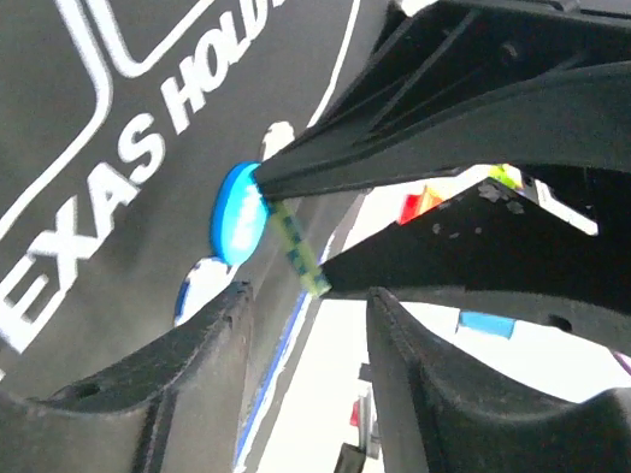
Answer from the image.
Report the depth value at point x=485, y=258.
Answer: Looks like 16.1 cm.
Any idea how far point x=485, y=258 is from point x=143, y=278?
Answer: roughly 12.0 cm
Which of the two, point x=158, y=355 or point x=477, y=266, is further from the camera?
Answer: Point x=477, y=266, by depth.
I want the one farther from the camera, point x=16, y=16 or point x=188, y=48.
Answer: The farther one is point x=188, y=48.
